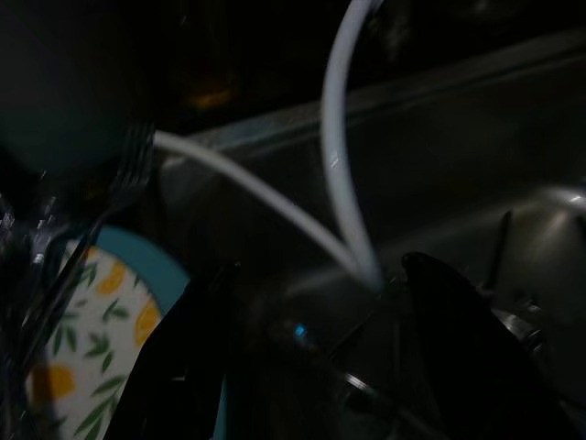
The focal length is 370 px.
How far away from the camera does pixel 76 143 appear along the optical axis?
256 millimetres

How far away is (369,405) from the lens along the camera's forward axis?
36.7 centimetres

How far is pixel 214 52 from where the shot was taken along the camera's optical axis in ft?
0.987

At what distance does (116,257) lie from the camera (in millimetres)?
176

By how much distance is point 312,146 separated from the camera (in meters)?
0.336

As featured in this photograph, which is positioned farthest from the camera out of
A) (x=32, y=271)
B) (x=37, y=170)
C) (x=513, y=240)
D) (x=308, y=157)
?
(x=513, y=240)

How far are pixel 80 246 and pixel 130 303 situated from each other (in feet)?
0.153

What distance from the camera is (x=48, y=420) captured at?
0.133 metres

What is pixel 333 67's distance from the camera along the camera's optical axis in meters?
0.193

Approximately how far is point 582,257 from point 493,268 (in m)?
0.111

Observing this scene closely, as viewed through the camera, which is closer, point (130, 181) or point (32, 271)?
point (32, 271)

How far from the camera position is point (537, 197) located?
0.483m

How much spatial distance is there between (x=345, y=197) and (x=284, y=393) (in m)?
0.258

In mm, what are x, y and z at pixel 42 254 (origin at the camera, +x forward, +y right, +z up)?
(179, -123, -18)

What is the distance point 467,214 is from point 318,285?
0.709 feet

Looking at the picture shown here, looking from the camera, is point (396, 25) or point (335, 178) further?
point (396, 25)

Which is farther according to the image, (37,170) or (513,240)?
(513,240)

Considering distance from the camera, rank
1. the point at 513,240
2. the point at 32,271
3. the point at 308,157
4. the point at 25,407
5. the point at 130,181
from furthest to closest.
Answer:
the point at 513,240 > the point at 308,157 > the point at 130,181 > the point at 32,271 > the point at 25,407

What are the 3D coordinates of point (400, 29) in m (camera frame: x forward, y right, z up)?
(0.365, 0.106, 0.187)

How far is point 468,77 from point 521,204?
0.702 ft

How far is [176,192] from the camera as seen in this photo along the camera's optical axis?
0.954ft

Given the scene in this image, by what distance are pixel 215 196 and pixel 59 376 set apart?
0.181 meters

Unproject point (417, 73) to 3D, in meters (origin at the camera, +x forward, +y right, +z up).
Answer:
(0.357, 0.120, 0.140)
